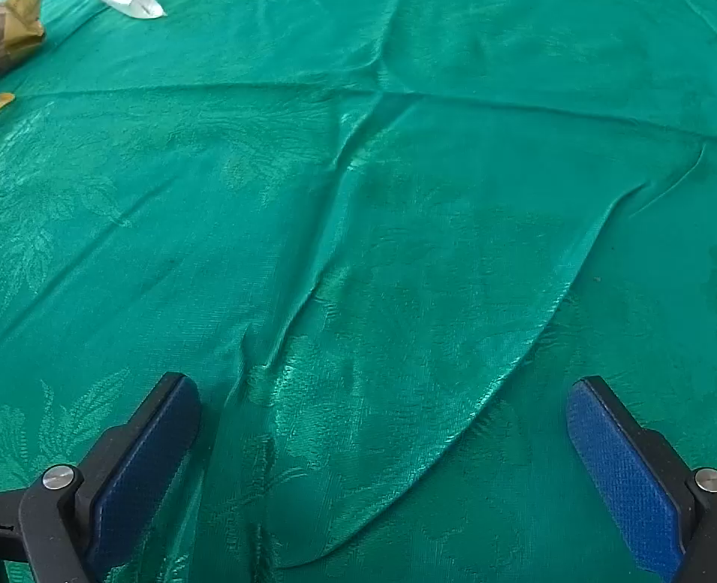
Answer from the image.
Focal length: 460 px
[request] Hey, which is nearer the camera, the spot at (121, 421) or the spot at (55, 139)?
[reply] The spot at (121, 421)
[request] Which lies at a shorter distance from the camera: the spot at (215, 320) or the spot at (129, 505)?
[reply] The spot at (129, 505)
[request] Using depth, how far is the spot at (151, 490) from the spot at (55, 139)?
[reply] Approximately 0.185 m
